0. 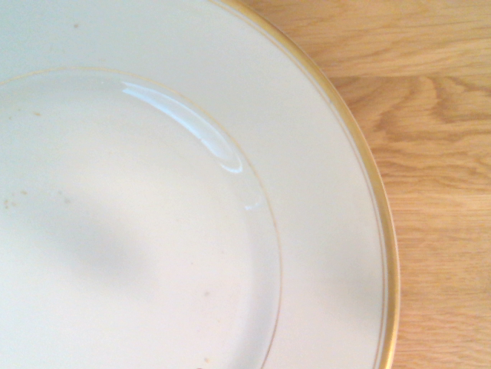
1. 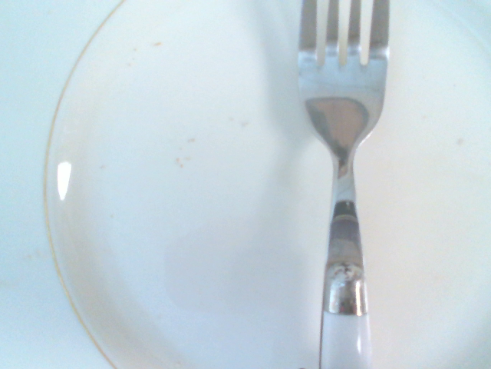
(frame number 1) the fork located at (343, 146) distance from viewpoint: 158 mm.
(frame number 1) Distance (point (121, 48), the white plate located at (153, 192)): 54 mm.
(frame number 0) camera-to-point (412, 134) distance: 199 mm.
